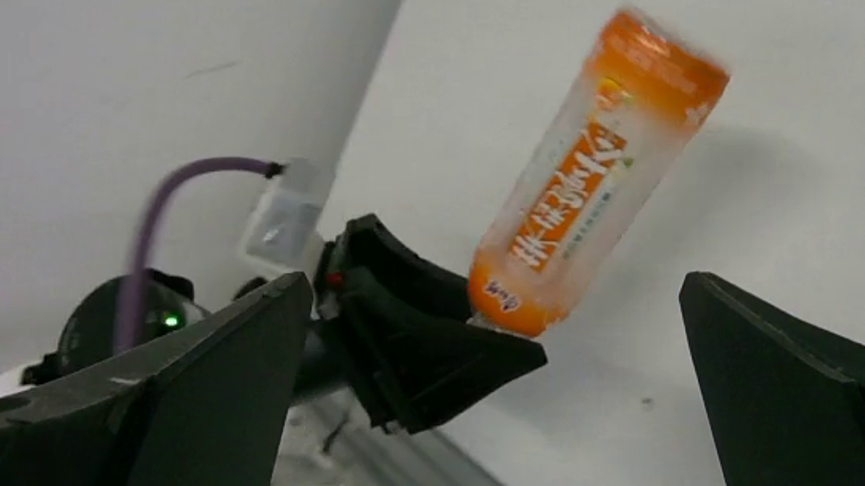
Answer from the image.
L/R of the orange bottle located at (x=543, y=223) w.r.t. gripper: right
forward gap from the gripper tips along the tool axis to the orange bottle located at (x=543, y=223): 8.4 cm
